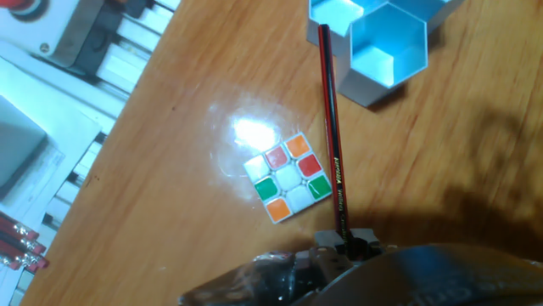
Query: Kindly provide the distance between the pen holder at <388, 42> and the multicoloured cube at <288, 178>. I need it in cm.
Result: It's about 15.1 centimeters.
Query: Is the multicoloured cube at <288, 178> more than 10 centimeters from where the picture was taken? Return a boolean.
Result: True
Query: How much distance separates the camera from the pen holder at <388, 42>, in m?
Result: Its depth is about 0.338 meters.
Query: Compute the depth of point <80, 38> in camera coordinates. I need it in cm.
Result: I'd say 32.5 centimeters.
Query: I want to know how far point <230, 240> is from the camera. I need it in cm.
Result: 35.3 centimeters.
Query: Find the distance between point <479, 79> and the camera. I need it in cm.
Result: It's 35.8 centimeters away.
